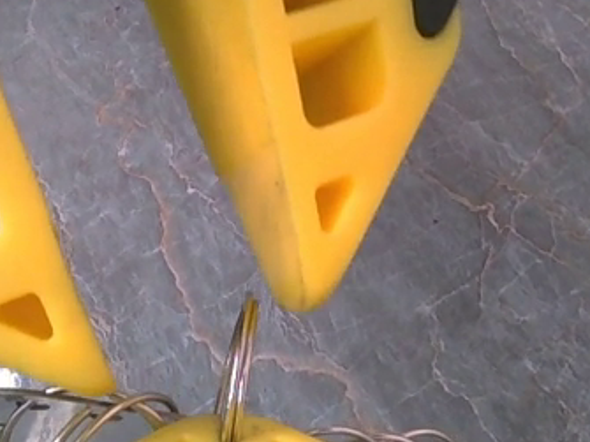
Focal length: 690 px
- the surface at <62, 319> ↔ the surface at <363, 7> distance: 1.9 inches
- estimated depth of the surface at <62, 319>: 2.8 inches
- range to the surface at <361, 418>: 9.4 inches
